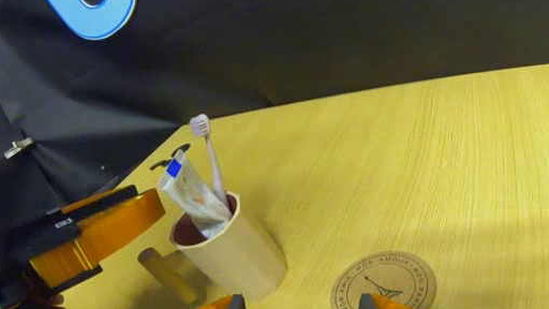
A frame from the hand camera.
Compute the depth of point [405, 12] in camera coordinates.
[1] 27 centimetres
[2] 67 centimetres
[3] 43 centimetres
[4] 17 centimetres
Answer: 3
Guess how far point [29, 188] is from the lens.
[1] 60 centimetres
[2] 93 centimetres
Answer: 2
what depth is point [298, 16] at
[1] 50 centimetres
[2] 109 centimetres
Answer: 1
